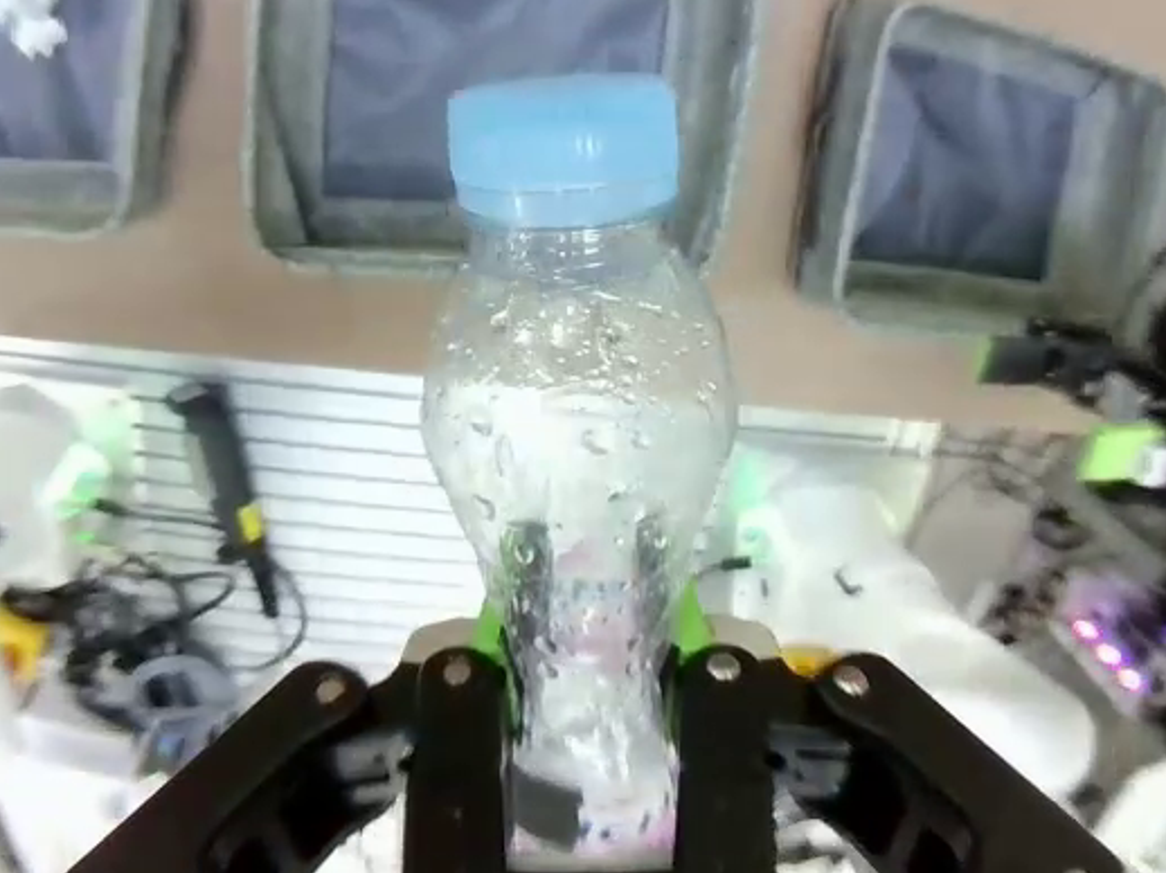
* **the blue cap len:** 1 in
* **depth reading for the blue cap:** 4 in
